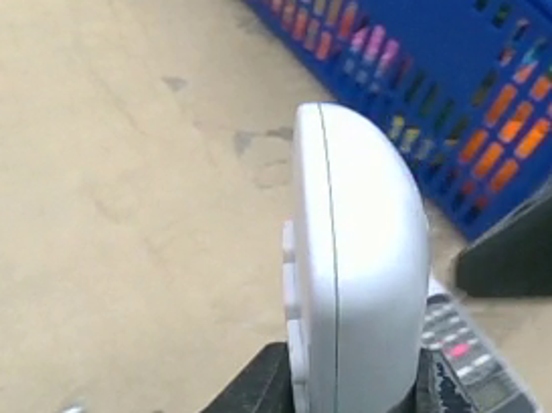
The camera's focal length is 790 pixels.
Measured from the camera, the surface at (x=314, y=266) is 10.3 cm away.
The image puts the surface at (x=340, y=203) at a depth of 10.8 cm.
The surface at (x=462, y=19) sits 50.1 cm from the camera.
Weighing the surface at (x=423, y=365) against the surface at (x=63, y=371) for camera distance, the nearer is the surface at (x=423, y=365).
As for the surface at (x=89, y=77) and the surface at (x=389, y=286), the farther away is the surface at (x=89, y=77).
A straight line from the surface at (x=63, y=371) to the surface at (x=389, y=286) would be 37.4 cm long.
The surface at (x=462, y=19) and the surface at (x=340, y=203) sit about 42.6 cm from each other.
